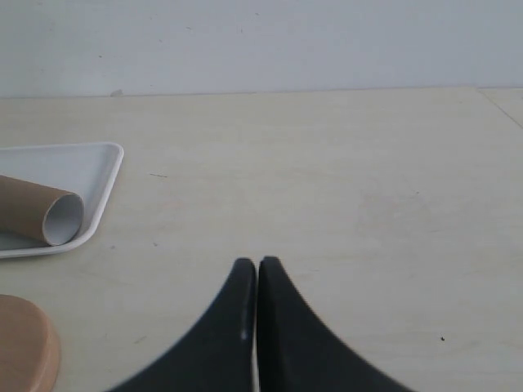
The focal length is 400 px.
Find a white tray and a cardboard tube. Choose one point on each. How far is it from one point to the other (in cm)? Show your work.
White tray: pixel (84, 169), depth ~ 48.6 cm
Cardboard tube: pixel (37, 211), depth ~ 35.8 cm
Difference across the image ~ 4.3 cm
Depth difference = 48.6 - 35.8 = 12.8 cm
Total distance = sqrt(difference across the image**2 + depth difference**2) = sqrt(4.3**2 + 12.8**2) = 13.5 cm
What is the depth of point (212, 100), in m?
0.652
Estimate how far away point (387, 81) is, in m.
0.661
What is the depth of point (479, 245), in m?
0.370
